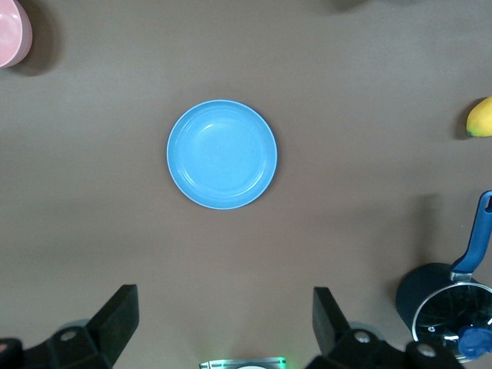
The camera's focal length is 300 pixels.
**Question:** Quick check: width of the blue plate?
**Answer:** Maybe 20.1 cm.

